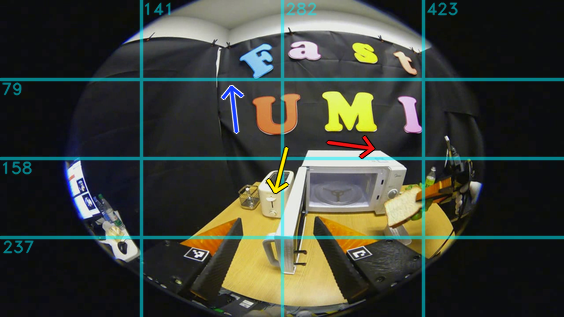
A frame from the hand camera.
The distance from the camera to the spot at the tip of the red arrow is 76.9 centimeters.
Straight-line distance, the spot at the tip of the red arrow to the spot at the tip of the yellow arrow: 70.9 centimeters.
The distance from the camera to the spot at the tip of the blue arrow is 82.0 centimeters.
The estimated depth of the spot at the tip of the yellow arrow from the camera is 49.3 centimeters.
